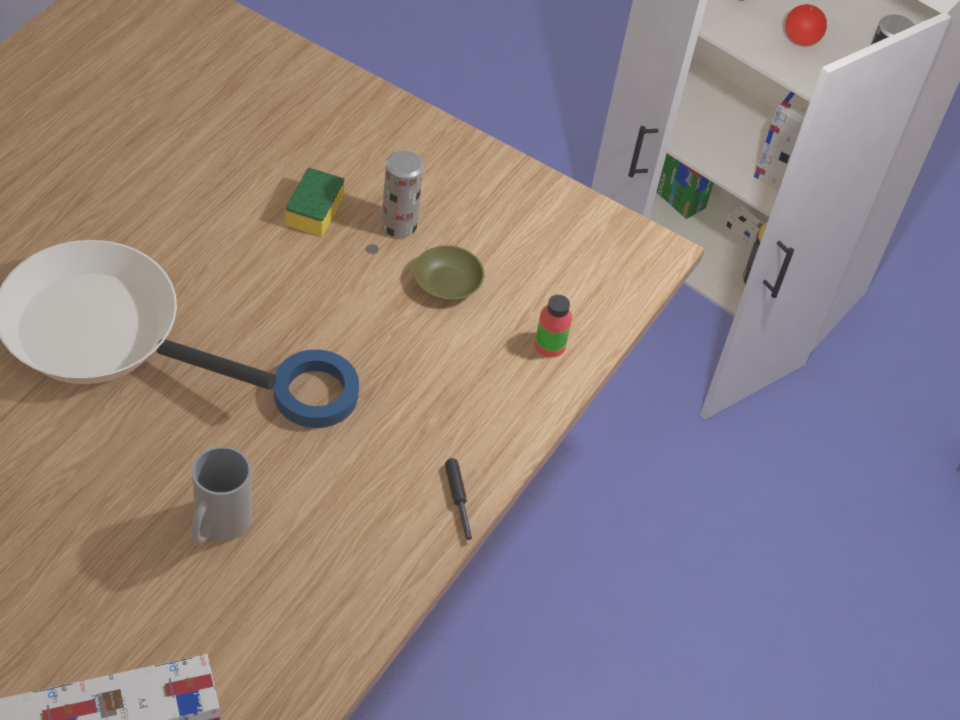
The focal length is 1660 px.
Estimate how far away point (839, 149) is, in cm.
273.6
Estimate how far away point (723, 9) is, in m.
3.055
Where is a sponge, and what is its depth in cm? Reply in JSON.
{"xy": [315, 201], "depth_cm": 240.2}
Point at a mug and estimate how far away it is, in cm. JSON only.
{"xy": [225, 507], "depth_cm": 202.6}
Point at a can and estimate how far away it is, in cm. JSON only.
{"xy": [402, 193], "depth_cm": 234.9}
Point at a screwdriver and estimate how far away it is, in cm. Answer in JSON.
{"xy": [458, 492], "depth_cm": 214.6}
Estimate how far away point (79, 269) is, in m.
2.317
